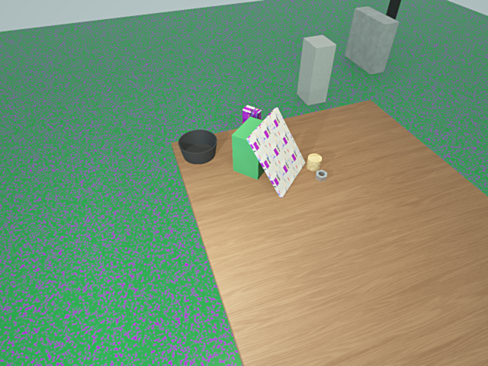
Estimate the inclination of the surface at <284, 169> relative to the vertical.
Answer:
33°
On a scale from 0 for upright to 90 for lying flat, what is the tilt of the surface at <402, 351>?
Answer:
90°
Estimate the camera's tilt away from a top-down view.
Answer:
45°
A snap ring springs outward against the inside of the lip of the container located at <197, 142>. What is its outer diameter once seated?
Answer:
12 cm
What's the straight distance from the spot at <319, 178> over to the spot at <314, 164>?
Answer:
5 cm
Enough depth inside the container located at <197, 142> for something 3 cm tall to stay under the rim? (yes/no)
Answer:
yes
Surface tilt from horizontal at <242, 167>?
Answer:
90°
